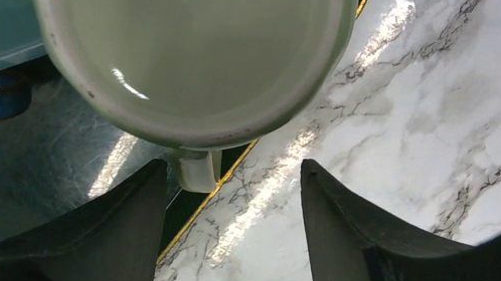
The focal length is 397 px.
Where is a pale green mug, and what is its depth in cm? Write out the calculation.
Position in the image: (192, 0)
Edges: (44, 34), (350, 34)
Apparent size = 350 - 44 = 306 px
Actual size ≈ 7.4 cm
Distance = focal length · actual size / apparent size = 397 · 7.4 / 306 = 9.6 cm
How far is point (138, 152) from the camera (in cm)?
20.5
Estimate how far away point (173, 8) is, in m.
0.092
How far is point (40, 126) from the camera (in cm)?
20.0
